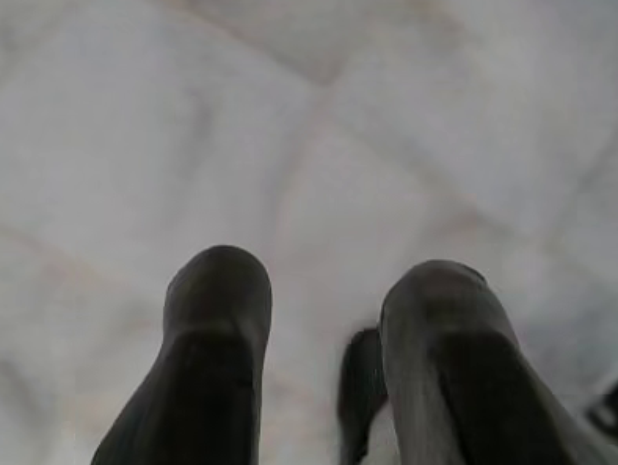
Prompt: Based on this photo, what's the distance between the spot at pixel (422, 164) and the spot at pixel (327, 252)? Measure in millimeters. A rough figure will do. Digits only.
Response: 136

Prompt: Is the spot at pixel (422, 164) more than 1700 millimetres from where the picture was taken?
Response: No

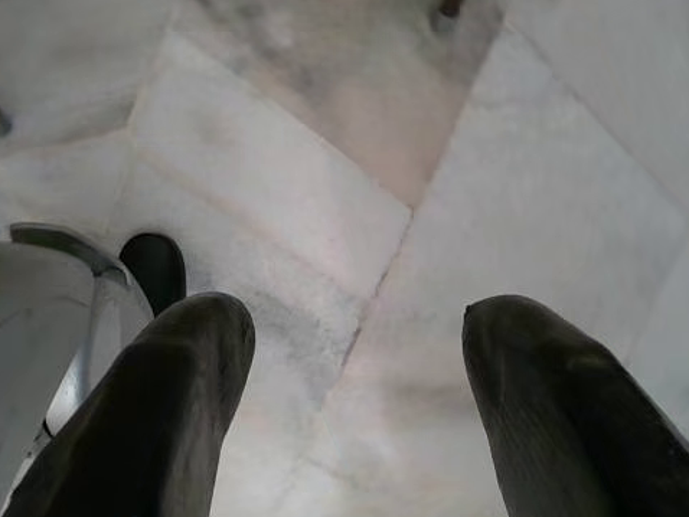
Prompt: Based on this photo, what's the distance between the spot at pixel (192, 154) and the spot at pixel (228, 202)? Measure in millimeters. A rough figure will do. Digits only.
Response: 61

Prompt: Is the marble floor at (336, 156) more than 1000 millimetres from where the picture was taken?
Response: No

